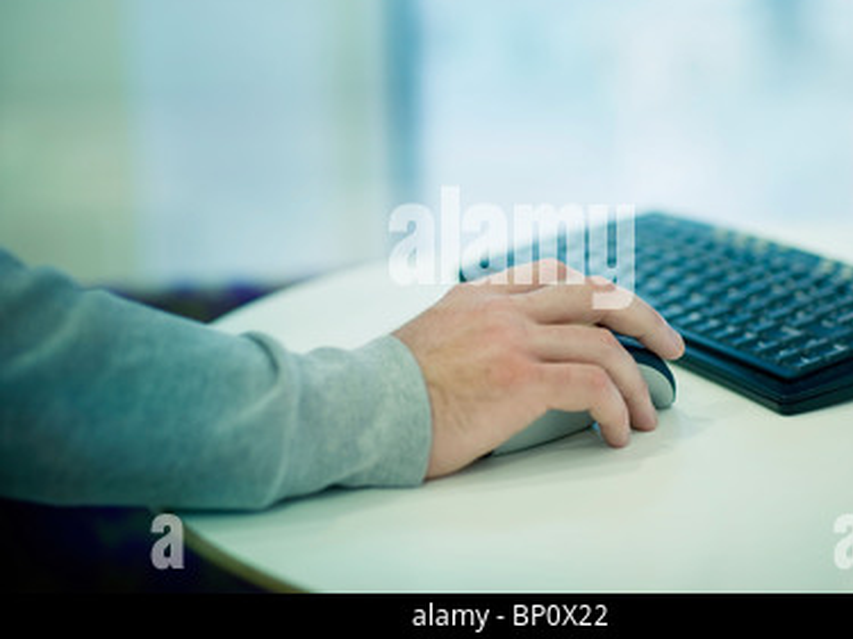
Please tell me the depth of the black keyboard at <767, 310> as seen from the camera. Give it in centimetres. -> 88.5 cm.
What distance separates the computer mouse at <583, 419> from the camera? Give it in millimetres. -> 805 mm.
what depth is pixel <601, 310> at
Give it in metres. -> 0.812 m.
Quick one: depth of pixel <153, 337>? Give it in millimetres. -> 722 mm.
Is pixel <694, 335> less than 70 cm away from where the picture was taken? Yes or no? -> No.
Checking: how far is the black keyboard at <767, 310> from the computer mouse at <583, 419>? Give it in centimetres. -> 14.6 cm.
